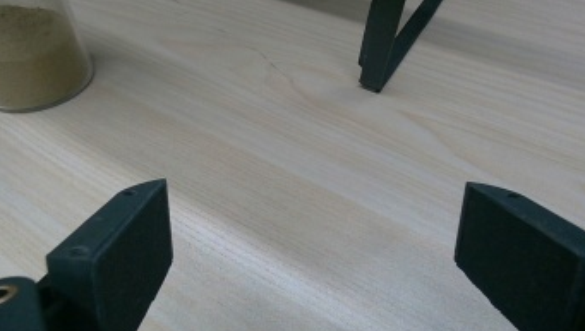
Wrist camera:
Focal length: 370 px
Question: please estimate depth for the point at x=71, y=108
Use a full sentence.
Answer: From where the picture was taken, the point at x=71, y=108 is about 112 mm away.

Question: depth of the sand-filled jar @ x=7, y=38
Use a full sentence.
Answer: The sand-filled jar @ x=7, y=38 sits 96 mm from the camera.

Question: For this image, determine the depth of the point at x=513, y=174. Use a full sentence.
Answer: The depth of the point at x=513, y=174 is 104 mm.

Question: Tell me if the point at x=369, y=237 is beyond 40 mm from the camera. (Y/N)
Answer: Y.

